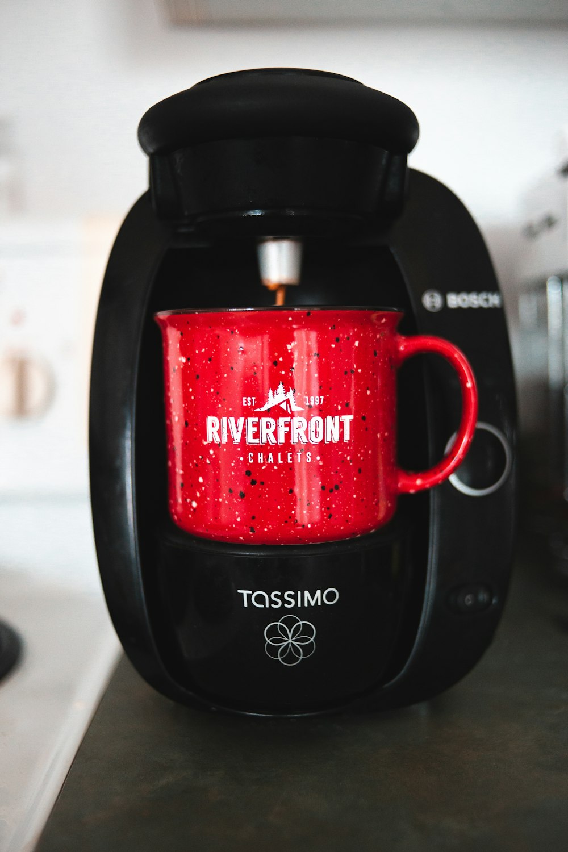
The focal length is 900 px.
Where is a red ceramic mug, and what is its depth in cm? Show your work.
Location: (291, 422)
Endpoints: (166, 427), (475, 409)
Size in the image = √((475 - 166)² + (427 - 409)²) = 310 px
Real size ≈ 13.3 cm
Depth = focal length × real size / size in the image = 900 × 13.3 / 310 = 38.6 cm
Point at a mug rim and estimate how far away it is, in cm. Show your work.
Location: (282, 308)
Endpoints: (154, 313), (401, 308)
Size in the image = √((401 - 154)² + (313 - 308)²) = 247 px
Real size ≈ 10.3 cm
Depth = focal length × real size / size in the image = 900 × 10.3 / 247 = 37.5 cm
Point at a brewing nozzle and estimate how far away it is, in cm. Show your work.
Location: (279, 263)
Endpoints: (279, 237), (280, 304)
Size in the image = √((280 - 279)² + (304 - 237)²) = 67 px
Real size ≈ 3.1 cm
Depth = focal length × real size / size in the image = 900 × 3.1 / 67 = 41.6 cm
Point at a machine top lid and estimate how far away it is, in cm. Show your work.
Location: (279, 112)
Endpoints: (143, 117), (411, 112)
Size in the image = √((411 - 143)² + (117 - 112)²) = 268 px
Real size ≈ 10.7 cm
Depth = focal length × real size / size in the image = 900 × 10.7 / 268 = 35.9 cm
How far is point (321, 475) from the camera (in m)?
0.387
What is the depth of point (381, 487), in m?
0.405
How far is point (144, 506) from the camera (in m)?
0.430
